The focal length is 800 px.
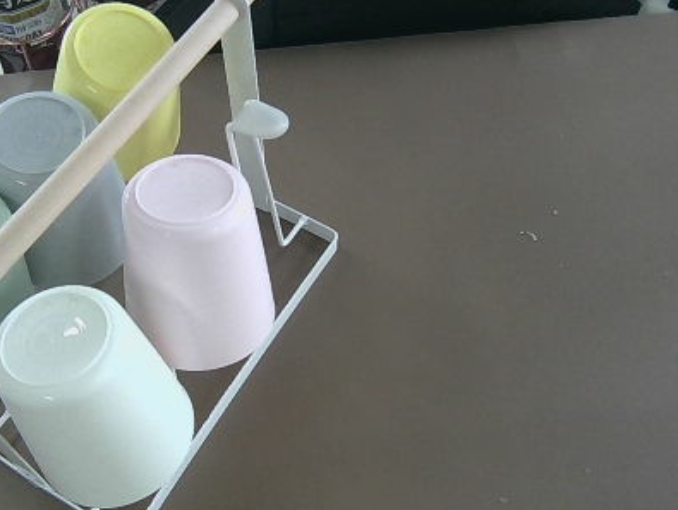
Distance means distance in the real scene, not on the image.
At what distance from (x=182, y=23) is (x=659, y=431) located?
0.423m

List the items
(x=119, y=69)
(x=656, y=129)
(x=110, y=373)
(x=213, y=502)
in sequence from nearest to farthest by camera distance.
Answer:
(x=110, y=373) < (x=119, y=69) < (x=213, y=502) < (x=656, y=129)

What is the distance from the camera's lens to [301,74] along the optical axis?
2.000ft

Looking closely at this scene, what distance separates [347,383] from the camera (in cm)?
47.4

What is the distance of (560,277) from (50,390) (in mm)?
341

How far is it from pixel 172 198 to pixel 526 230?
277 millimetres

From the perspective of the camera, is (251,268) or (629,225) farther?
(629,225)

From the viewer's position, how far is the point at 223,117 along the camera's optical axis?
0.585m

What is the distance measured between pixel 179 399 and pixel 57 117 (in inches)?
5.60

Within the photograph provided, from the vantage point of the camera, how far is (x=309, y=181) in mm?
555

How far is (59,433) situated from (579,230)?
36.8cm

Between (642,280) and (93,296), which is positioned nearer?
(93,296)

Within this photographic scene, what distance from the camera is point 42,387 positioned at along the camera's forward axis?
0.291 m

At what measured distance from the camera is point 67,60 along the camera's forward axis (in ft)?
1.272

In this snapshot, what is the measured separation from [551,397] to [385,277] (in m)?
0.125

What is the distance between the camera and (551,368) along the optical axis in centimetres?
48.6

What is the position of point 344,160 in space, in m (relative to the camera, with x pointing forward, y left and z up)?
(0.566, -0.003, 0.066)

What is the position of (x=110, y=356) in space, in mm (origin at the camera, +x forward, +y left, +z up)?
(300, 88, -39)

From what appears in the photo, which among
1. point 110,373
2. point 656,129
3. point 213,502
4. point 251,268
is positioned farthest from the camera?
point 656,129

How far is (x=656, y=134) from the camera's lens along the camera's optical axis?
1.932ft

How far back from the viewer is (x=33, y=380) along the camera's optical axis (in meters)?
0.292

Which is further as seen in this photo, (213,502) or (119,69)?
(213,502)

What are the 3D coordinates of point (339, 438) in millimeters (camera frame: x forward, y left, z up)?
(455, 0, -106)
